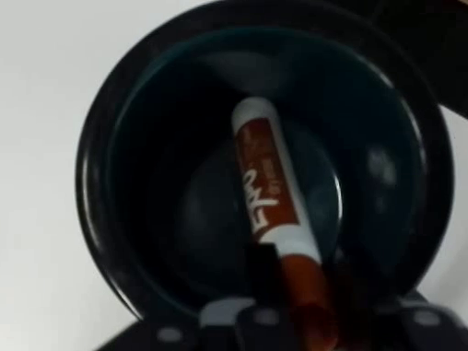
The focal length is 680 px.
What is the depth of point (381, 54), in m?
0.190
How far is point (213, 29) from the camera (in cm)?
18.8
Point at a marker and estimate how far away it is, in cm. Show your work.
Position in the image: (265, 169)
Endpoints: (253, 238), (308, 221)
Size in the image = √((308 - 253)² + (238 - 221)²) = 58 px
True size ≈ 1.6 cm
Depth = focal length × true size / size in the image = 680 × 1.6 / 58 = 18.8 cm
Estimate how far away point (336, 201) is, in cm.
24.9
